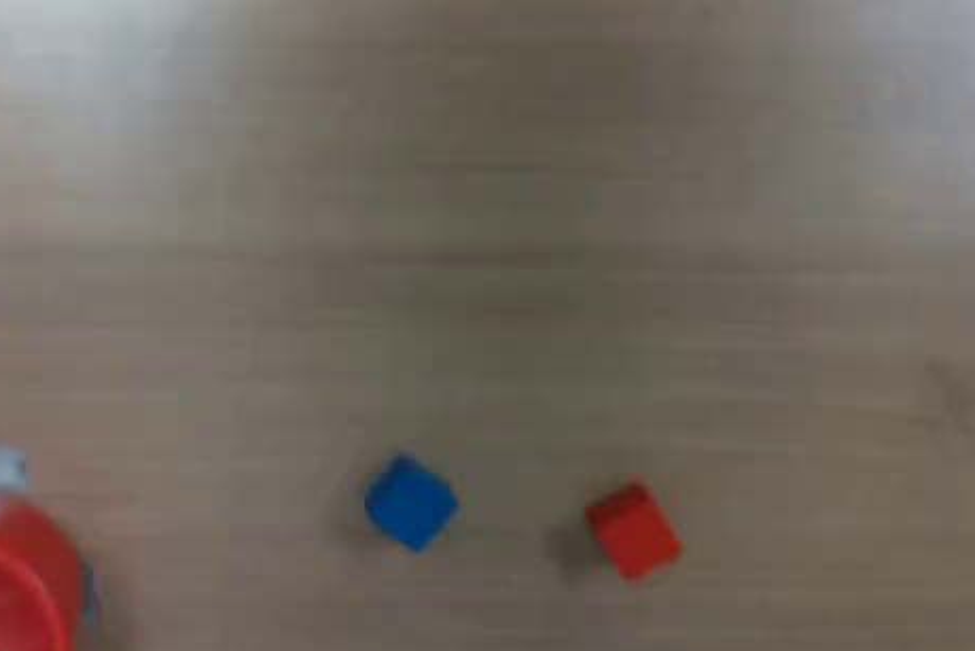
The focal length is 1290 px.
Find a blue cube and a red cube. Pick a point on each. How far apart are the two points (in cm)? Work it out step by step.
Blue cube: at (412, 501), depth ≈ 48.4 cm
Red cube: at (628, 522), depth ≈ 49.1 cm
Gap in the image plane ≈ 8.2 cm
Depth gap = 49.1 - 48.4 = 0.7 cm
Total distance = √(gap in the image plane² + depth gap²) = √(8.2² + 0.7²) = 8.2 cm
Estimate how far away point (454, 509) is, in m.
0.488
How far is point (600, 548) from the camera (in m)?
0.520
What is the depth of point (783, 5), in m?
0.492
